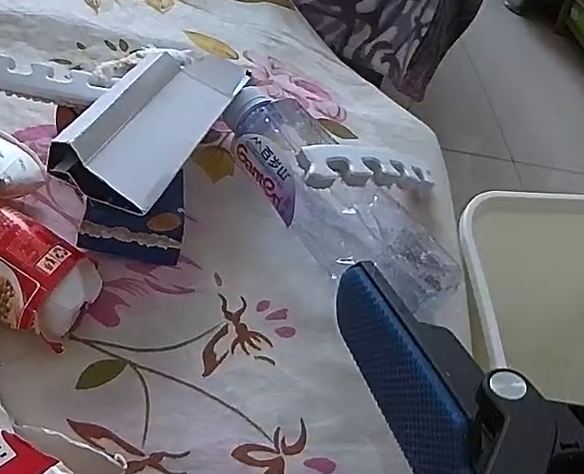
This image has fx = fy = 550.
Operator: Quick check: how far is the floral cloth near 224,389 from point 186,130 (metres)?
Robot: 0.141
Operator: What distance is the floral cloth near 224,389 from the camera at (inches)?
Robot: 10.3
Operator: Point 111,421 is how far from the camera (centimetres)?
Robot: 23.6
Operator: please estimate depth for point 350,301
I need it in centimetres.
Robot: 12.0
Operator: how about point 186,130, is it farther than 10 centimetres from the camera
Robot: Yes
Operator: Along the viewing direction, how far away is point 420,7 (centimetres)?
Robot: 58.4
